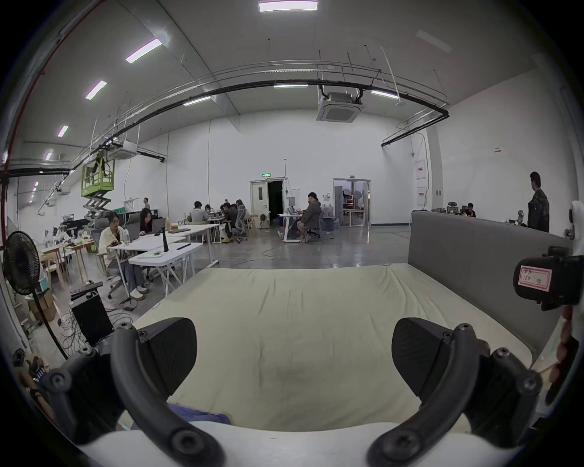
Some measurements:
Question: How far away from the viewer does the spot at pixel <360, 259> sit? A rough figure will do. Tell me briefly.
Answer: 3.1 m.

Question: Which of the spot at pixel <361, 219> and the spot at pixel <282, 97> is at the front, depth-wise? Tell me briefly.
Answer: The spot at pixel <282, 97> sits closer.

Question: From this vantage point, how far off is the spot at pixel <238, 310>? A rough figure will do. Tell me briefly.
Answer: 0.9 m from the camera.

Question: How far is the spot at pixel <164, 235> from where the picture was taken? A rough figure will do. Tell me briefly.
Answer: Its depth is about 1.2 m.

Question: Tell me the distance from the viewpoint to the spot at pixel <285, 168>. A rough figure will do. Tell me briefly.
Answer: It's about 6.8 m away.

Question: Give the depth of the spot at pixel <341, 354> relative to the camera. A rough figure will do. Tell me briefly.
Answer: I'd say 0.6 m.

